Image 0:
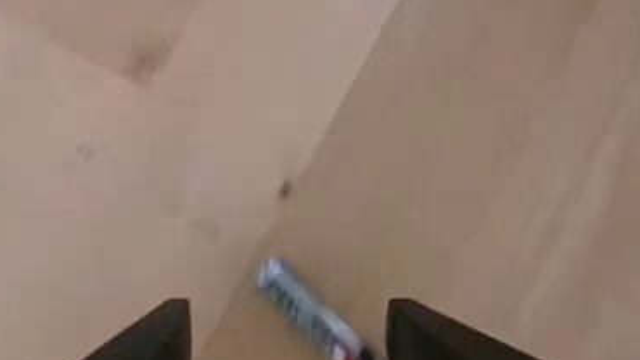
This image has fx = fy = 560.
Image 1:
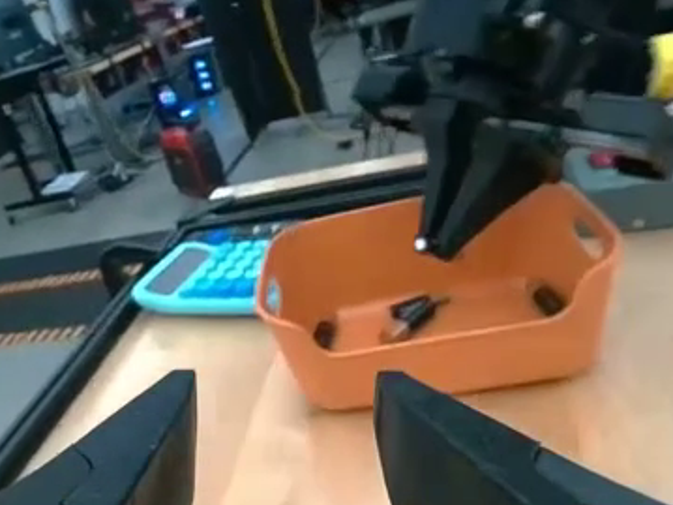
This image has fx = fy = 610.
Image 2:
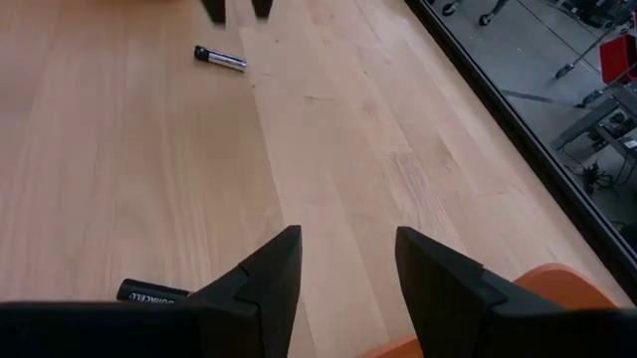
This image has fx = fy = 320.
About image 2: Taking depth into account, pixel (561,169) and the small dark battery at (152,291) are 36.8 cm apart.
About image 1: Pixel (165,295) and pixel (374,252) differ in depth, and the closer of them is pixel (374,252).
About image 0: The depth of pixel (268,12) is 16.4 cm.
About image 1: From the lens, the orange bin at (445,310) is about 45.7 cm away.
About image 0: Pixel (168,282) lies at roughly 14.8 cm from the camera.
